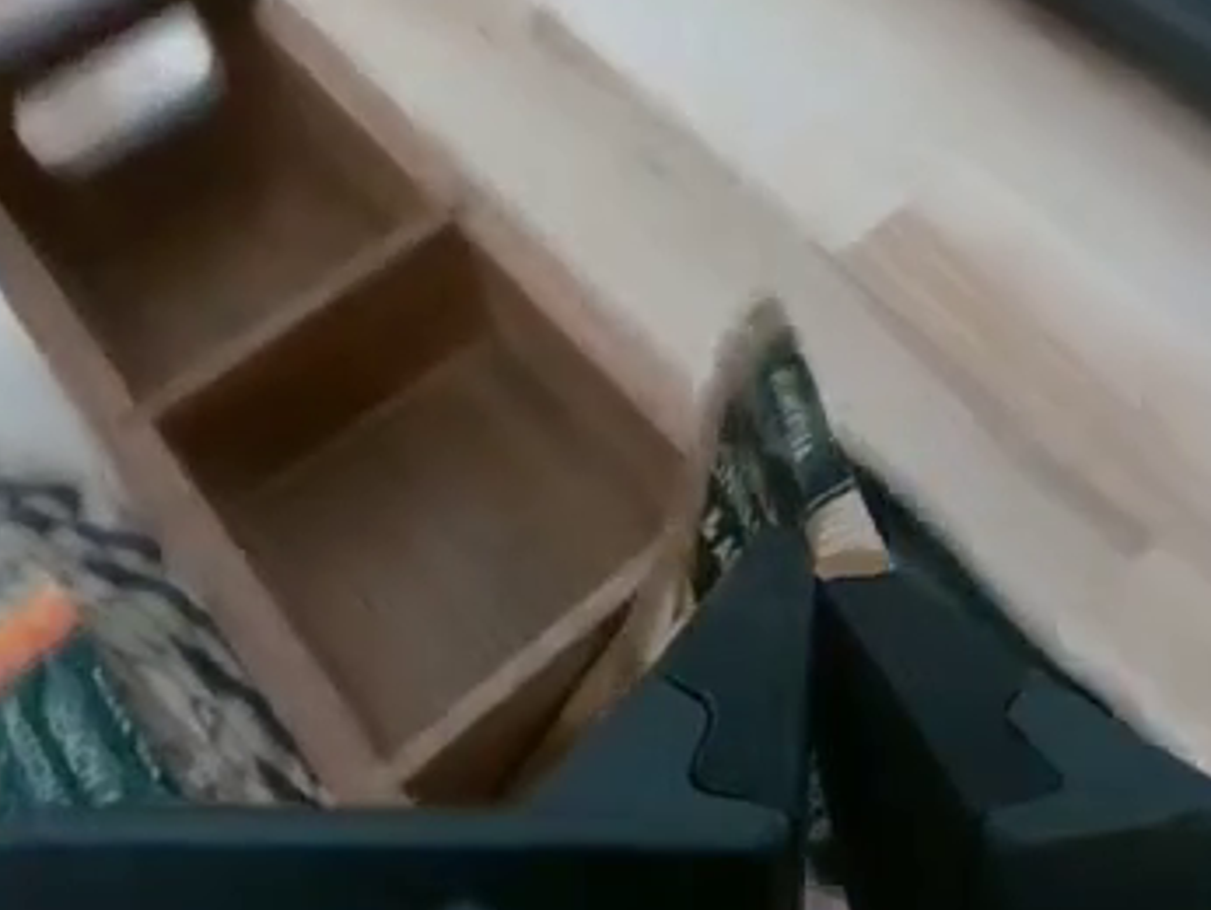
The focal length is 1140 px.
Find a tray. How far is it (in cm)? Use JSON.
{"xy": [400, 467], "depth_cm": 23.0}
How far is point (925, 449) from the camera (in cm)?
23.5
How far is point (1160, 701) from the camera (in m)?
0.207
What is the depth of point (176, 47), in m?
0.307
